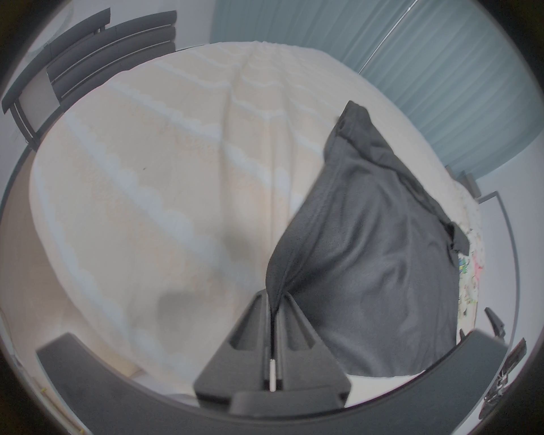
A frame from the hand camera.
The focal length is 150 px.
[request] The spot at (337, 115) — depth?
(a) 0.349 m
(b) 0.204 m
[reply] b
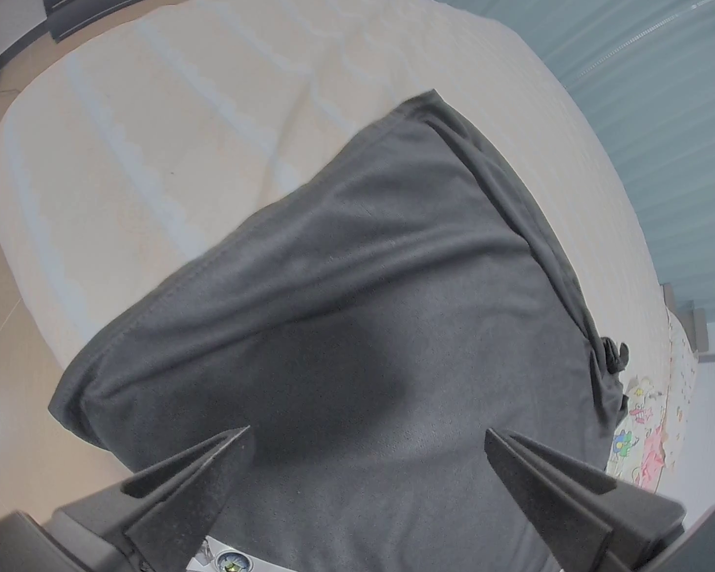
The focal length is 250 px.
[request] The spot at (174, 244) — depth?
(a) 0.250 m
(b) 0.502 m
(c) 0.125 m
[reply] c
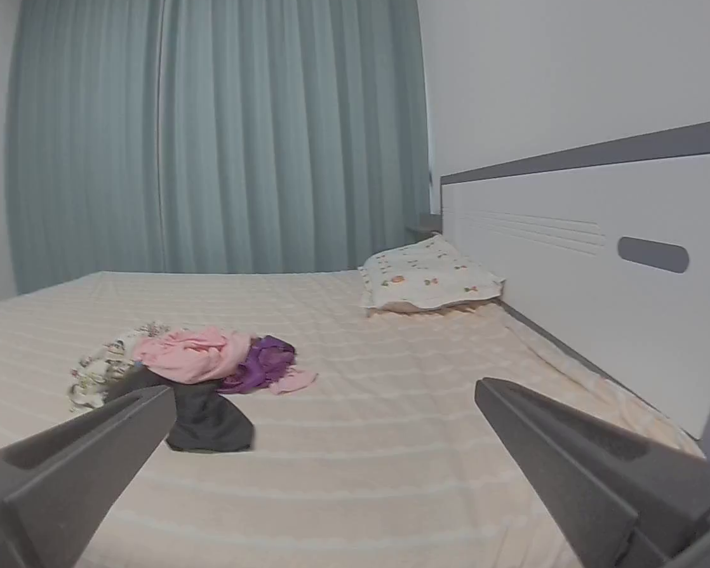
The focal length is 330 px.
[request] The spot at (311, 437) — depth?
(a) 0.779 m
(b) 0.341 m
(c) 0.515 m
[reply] c
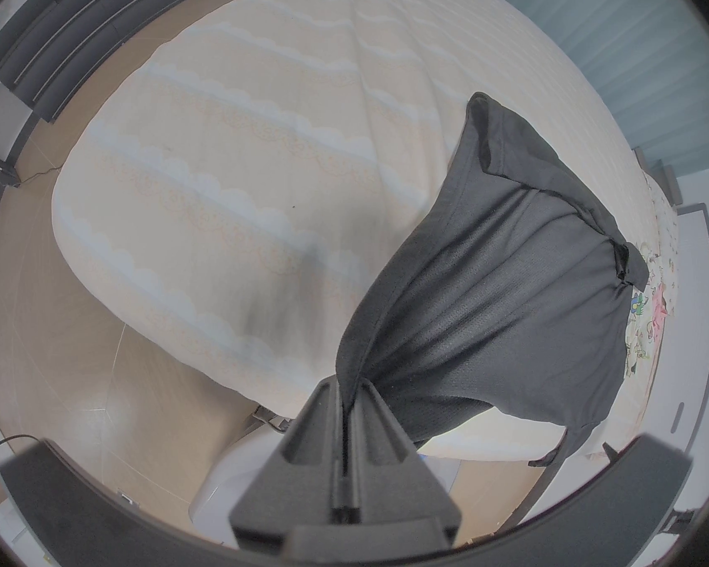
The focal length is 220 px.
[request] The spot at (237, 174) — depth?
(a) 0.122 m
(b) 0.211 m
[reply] a
